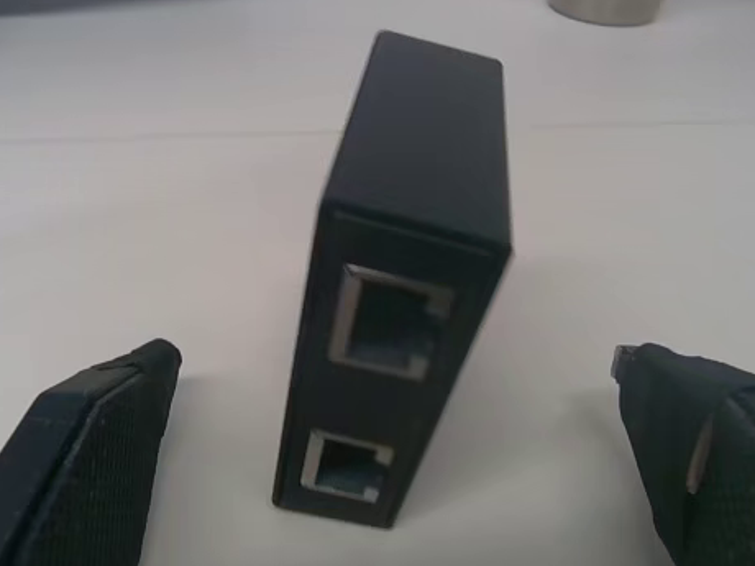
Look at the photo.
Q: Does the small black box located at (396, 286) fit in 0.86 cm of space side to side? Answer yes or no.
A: No.
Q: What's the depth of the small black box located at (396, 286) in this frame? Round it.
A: The camera is 7 cm from the small black box located at (396, 286).
